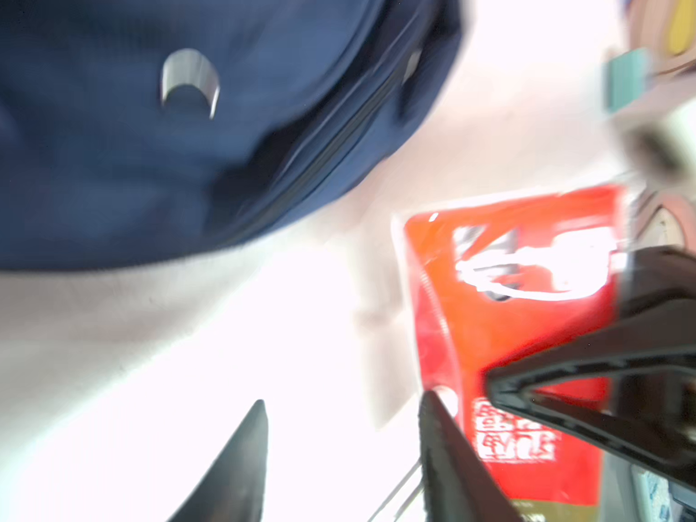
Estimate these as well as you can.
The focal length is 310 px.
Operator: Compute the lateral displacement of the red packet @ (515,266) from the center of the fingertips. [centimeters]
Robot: Maybe 7.6 cm right.
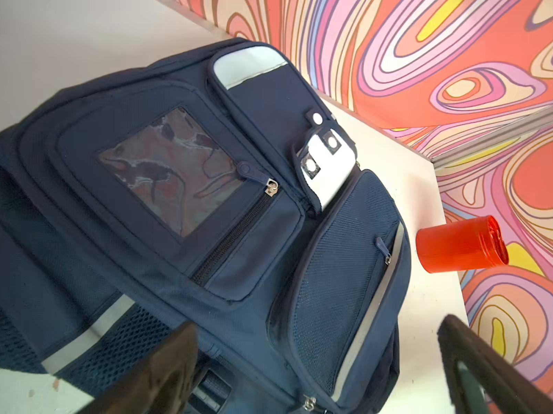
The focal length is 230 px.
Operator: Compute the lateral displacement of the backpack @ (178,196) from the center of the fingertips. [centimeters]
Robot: Maybe 10.1 cm left.
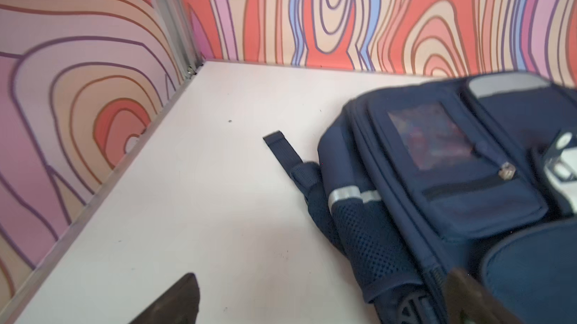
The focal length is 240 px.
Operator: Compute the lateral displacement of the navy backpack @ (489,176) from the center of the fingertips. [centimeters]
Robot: Maybe 16.9 cm right.
